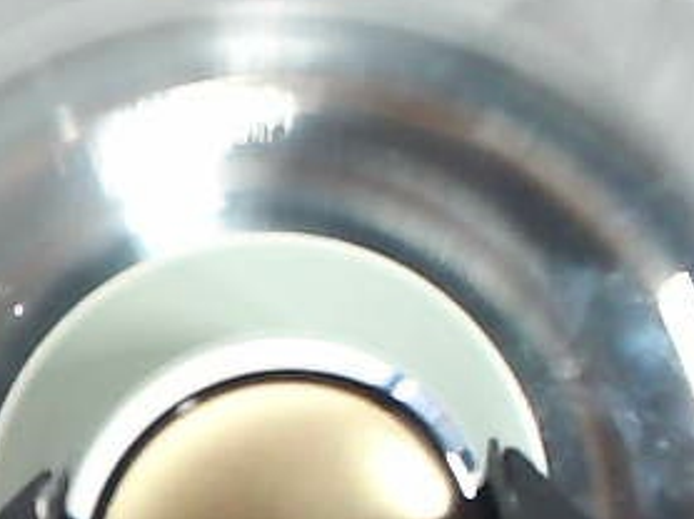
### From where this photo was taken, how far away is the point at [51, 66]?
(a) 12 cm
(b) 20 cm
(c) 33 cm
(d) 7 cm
b

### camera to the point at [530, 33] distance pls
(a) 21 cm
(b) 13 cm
a

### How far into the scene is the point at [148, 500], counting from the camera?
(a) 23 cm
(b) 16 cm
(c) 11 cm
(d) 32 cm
c

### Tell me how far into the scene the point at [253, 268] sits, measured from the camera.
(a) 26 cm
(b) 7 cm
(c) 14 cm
c

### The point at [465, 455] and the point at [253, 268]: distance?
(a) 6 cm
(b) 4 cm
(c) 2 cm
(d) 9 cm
b

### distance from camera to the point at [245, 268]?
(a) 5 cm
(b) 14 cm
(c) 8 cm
b

